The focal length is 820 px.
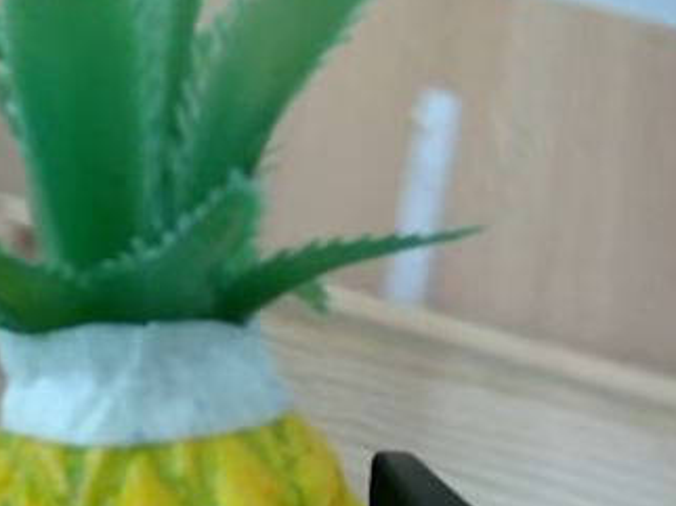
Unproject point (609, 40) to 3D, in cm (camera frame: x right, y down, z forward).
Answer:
(9.6, -7.6, 30.0)

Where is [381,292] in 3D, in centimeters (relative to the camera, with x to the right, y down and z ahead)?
(1.3, 1.2, 24.9)

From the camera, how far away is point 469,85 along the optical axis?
286 millimetres

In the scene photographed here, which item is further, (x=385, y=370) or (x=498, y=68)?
(x=498, y=68)

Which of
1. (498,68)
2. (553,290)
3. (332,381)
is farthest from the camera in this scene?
(498,68)

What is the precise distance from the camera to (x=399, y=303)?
0.817 ft

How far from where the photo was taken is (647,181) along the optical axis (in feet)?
0.928

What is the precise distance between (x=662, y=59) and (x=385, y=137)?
0.351ft

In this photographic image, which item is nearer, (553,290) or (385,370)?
(385,370)

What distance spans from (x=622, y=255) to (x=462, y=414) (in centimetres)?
8.0

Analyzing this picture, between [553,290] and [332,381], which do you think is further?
[553,290]

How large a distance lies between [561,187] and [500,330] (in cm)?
5.7

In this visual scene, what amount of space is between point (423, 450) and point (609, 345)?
70mm

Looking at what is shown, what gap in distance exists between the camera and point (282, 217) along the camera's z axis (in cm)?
26.0

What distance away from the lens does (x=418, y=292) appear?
0.829ft

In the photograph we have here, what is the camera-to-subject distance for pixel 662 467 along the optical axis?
241mm

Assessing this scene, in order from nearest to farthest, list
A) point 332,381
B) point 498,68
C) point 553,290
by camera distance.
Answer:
point 332,381
point 553,290
point 498,68

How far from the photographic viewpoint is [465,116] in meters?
0.282

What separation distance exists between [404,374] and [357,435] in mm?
23

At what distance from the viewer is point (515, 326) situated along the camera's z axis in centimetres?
25.6

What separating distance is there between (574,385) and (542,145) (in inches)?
3.28

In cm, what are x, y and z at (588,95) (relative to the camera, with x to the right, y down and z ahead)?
(8.6, -5.5, 29.1)

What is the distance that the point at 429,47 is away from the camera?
0.289 m
